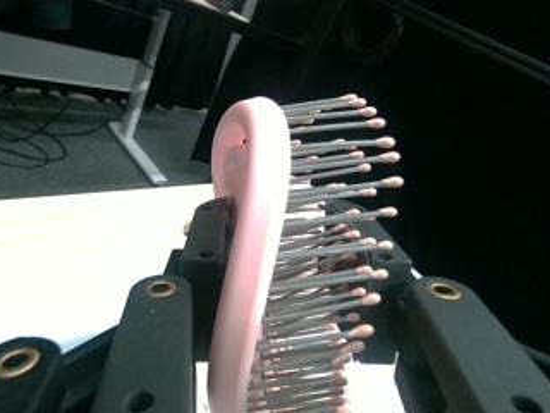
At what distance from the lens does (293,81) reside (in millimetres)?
1437

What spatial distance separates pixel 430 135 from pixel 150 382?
1.333 meters

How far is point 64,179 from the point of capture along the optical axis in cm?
133.0

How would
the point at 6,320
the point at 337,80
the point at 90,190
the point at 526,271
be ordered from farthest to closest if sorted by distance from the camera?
the point at 337,80
the point at 90,190
the point at 526,271
the point at 6,320

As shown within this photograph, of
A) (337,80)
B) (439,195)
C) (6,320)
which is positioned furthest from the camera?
(337,80)

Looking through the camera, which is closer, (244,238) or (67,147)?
(244,238)

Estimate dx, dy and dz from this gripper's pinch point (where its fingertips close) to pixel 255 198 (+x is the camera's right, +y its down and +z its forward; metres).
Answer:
(-0.004, -0.009, -0.047)

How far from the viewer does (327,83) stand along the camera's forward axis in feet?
4.874

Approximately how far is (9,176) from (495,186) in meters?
1.563

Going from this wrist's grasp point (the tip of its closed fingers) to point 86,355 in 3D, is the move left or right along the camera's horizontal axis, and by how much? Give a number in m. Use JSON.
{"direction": "left", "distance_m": 0.033}

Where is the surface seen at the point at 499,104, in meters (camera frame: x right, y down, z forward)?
(0.639, -0.293, 1.116)

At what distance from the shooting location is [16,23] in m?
1.235

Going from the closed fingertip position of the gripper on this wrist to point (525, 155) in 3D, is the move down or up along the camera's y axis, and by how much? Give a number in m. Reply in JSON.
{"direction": "up", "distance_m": 0.148}

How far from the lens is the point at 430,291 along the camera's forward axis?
0.073 metres

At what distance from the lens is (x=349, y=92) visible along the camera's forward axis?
1.431m

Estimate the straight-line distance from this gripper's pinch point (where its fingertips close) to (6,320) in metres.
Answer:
0.196

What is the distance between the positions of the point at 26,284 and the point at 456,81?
4.177 ft

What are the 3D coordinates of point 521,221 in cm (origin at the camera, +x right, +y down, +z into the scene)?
(69.2, 4.1, 110.2)

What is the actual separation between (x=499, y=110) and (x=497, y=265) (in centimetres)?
44.8

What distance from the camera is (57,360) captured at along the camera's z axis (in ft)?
0.177

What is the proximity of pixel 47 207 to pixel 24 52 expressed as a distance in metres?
1.329

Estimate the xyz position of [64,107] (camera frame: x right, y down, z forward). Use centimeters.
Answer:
(-102.1, -47.9, 172.6)

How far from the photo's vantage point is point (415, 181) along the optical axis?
1.277 metres

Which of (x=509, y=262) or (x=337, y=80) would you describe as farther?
(x=337, y=80)

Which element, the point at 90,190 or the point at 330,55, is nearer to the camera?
the point at 90,190

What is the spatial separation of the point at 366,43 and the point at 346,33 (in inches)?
3.45

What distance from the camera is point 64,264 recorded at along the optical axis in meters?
0.275
